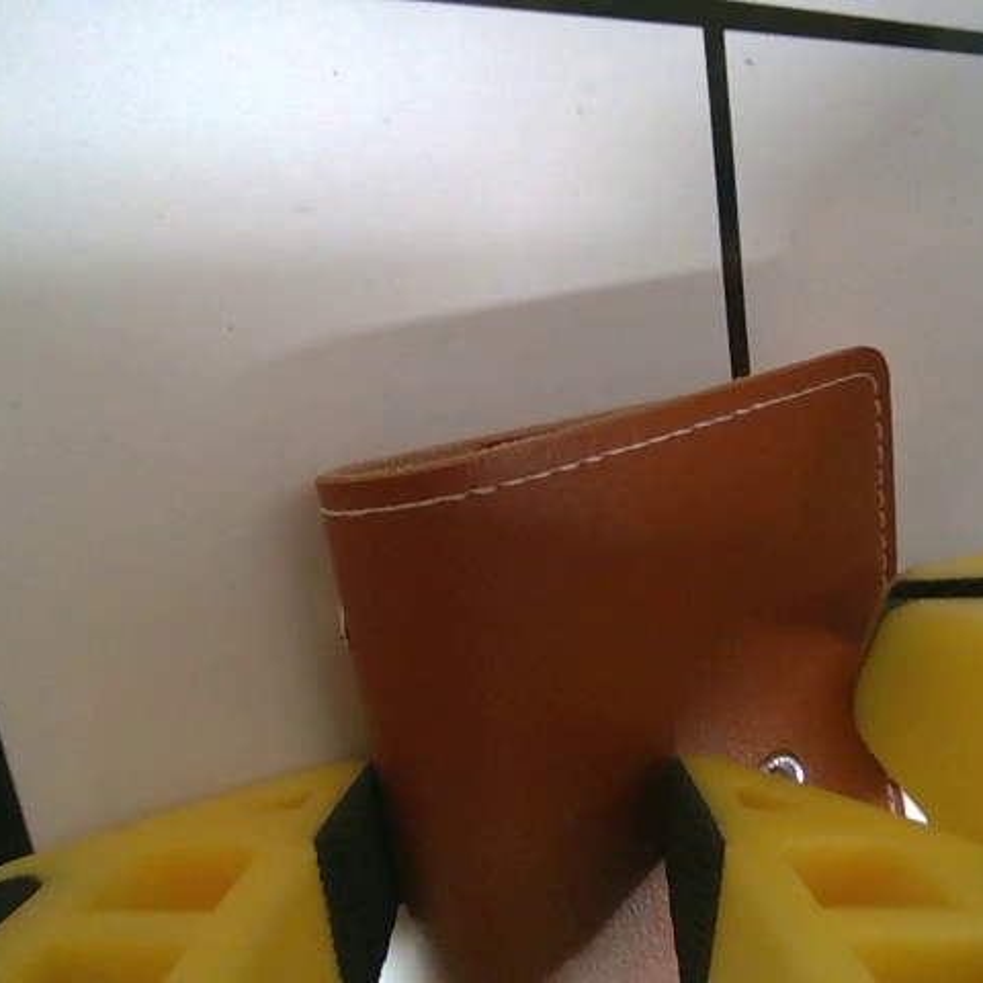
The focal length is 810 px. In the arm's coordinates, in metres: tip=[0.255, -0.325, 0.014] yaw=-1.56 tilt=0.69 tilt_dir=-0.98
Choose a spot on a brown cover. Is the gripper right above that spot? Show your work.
Brown cover: pixel (588, 599)
Going straight down, the gripper lands at: (522, 791)
Error right in the image ≈ 0.000 m
Error up in the image ≈ 0.025 m
Image right, in the arm's axes = (cos(yaw), sin(yaw)) = (cos(-1.56), sin(-1.56)) = (0.011, -1.000)
Image up, in the arm's axes = (-sin(yaw), cos(yaw)) = (1.000, 0.011)
Move = error right * image right + error up * image up = 0.000 * (0.011, -1.000) + 0.025 * (1.000, 0.011) = (0.025, 0.000) m
Goal = tip + move = (0.255, -0.325) + (0.025, 0.000) = (0.280, -0.325) m
Length of the move = sqrt(0.025^2 + 0.000^2) = 0.025 m
Lined up (within 0.02 m)? 0.025 >= 0.02, so no
